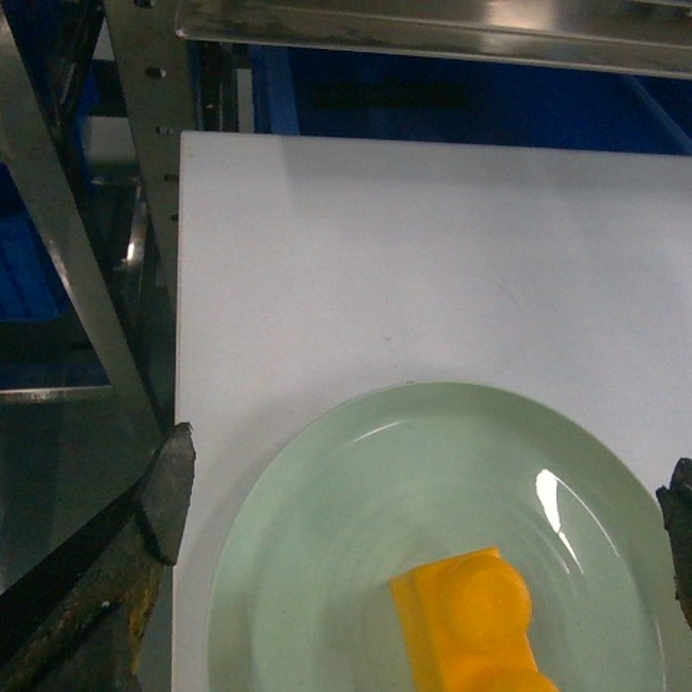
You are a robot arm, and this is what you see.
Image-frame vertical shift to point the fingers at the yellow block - down
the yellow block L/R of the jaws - right
